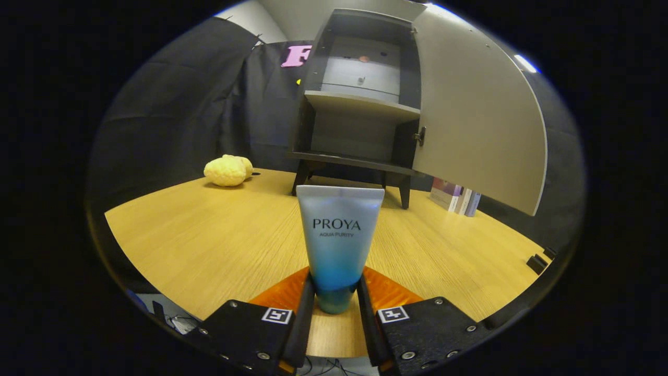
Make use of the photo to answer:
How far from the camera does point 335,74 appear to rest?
0.57 metres

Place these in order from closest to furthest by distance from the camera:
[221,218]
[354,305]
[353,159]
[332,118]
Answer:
[354,305]
[221,218]
[353,159]
[332,118]

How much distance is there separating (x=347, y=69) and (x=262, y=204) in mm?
726

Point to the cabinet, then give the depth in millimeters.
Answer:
[360,104], 409 millimeters

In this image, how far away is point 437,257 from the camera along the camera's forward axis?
21.8 centimetres

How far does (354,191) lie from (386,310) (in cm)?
7.5

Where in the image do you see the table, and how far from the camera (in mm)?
(209, 235), 183 mm

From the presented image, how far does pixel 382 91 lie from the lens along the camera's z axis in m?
0.59

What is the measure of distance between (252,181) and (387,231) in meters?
0.45

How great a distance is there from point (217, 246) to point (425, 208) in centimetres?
54.1

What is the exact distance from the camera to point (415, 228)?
32.9 centimetres

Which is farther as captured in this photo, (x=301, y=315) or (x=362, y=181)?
(x=362, y=181)

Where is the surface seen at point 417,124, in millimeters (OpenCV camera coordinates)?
(226, -233, 414)

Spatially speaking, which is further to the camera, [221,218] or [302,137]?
[302,137]

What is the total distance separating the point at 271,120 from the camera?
33.13 inches

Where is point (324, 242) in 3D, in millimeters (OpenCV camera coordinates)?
(-8, 31, 94)

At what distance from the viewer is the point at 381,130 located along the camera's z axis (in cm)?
60.7

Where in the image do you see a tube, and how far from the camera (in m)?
(338,243), 0.094 m

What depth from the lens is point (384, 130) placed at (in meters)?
0.61

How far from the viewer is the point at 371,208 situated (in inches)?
3.56
